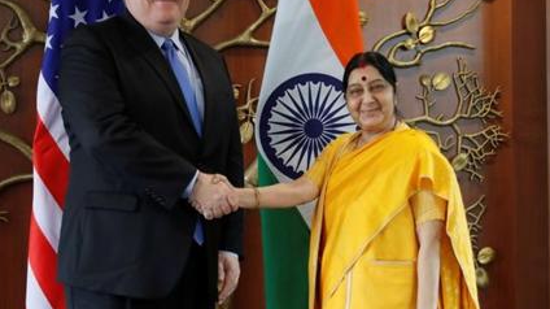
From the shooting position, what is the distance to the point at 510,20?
2812 mm

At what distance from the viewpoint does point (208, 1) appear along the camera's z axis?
8.88 ft

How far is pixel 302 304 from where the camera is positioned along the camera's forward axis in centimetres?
236

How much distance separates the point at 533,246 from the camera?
8.87 feet

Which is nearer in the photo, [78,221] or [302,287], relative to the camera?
[78,221]

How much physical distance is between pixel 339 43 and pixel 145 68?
829 millimetres

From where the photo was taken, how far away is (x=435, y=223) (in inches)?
73.6

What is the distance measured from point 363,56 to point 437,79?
920mm

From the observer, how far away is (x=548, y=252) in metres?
2.59

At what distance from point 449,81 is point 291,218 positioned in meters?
0.90

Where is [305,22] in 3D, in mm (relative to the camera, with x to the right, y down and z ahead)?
(98, -424, 2364)

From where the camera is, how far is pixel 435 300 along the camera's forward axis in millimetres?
1862

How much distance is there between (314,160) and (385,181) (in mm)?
447

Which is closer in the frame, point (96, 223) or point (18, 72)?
point (96, 223)

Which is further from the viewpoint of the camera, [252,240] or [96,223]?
[252,240]

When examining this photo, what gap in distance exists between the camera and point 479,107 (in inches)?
111

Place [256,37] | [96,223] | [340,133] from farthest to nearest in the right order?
[256,37] > [340,133] > [96,223]

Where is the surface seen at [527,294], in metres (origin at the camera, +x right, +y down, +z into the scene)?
(0.96, 0.53, 2.77)

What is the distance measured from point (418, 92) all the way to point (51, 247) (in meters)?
1.43

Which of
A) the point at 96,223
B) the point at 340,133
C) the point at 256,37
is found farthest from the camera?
the point at 256,37

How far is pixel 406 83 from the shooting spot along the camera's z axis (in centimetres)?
278

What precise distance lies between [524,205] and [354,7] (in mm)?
1033

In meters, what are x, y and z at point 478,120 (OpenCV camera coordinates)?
(0.79, -0.13, 2.82)
